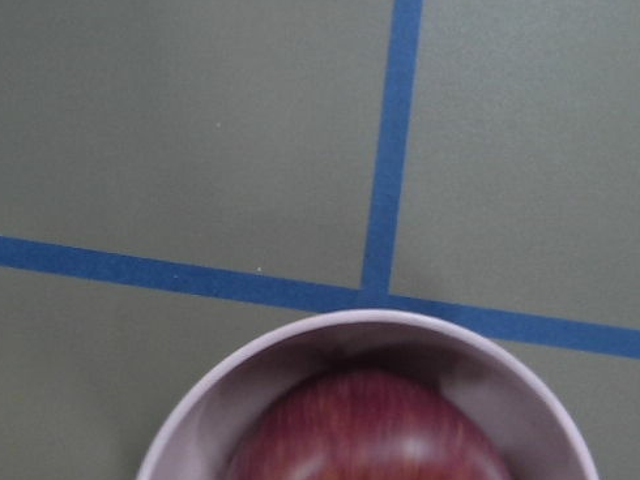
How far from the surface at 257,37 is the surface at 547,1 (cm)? 10.3
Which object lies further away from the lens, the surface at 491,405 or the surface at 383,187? surface at 383,187
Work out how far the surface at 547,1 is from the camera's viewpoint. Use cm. 22.0
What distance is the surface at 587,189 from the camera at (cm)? 21.8
